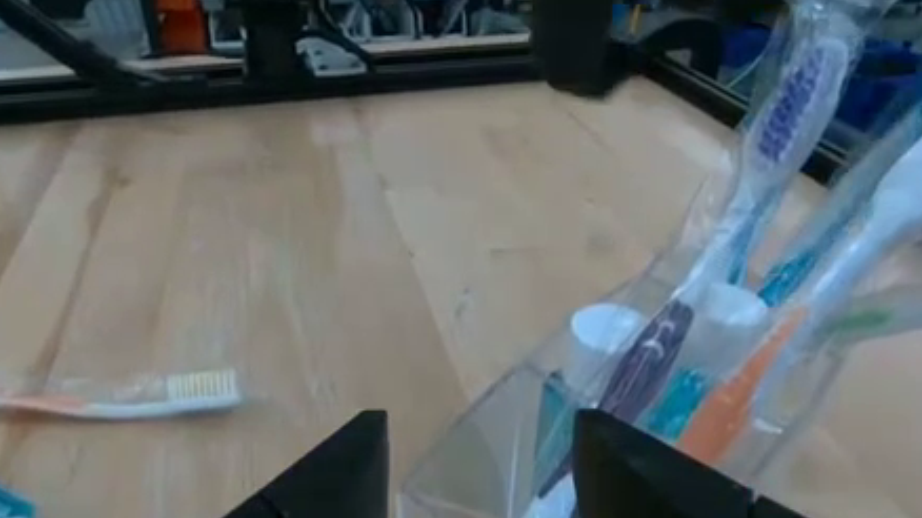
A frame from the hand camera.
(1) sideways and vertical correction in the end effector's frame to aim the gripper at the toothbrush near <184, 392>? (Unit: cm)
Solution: left: 11.0 centimetres, down: 7.8 centimetres
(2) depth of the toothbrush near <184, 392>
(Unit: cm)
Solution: 29.5 centimetres
